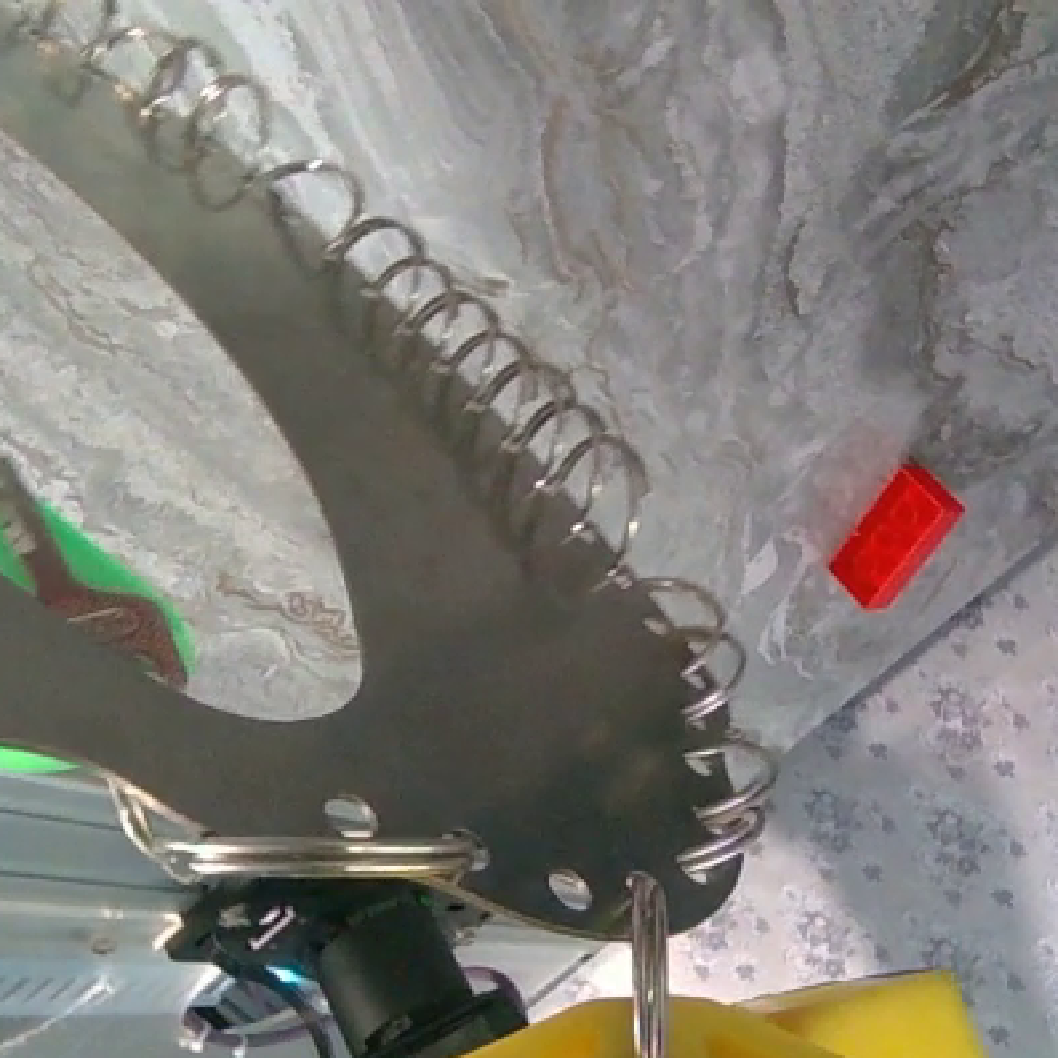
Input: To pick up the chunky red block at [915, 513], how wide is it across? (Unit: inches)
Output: Approximately 1.4 in.
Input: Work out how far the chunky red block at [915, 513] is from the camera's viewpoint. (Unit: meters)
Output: It's 0.481 m away.
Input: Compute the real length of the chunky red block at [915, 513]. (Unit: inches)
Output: I'd say 2.5 in.
